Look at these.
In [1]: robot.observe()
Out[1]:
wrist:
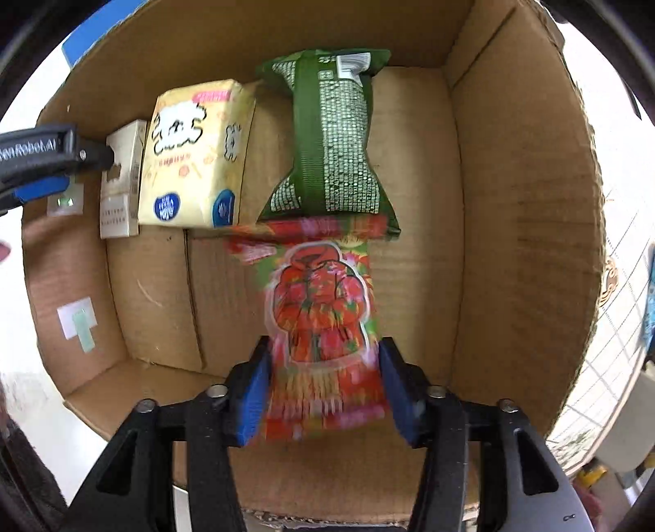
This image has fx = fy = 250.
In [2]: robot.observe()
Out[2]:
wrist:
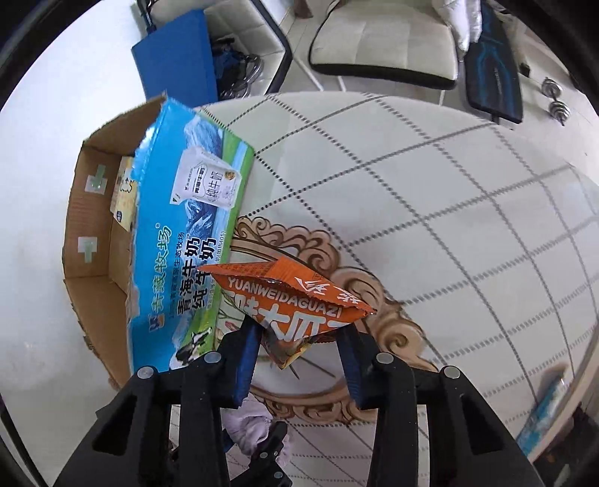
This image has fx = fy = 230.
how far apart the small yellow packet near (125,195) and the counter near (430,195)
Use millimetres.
about 318 millimeters
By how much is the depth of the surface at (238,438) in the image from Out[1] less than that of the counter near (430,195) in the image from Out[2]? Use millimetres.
78 millimeters
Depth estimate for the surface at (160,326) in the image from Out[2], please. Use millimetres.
about 144 millimeters
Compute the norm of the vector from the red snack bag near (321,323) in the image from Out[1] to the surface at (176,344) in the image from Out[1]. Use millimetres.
about 159 millimeters
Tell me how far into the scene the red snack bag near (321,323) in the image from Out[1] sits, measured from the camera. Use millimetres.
about 107 millimeters
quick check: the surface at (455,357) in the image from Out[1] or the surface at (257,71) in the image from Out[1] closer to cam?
the surface at (257,71) in the image from Out[1]
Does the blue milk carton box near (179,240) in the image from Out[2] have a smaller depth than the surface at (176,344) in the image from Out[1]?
yes
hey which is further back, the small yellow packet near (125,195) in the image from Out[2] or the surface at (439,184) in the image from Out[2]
the small yellow packet near (125,195) in the image from Out[2]
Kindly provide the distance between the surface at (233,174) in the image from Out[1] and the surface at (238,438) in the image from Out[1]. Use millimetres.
about 136 millimeters
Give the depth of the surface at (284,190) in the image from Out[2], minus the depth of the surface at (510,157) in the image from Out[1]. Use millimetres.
102 millimeters
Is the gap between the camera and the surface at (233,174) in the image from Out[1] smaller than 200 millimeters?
yes
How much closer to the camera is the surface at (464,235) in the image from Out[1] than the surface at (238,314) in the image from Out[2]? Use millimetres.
65 millimeters
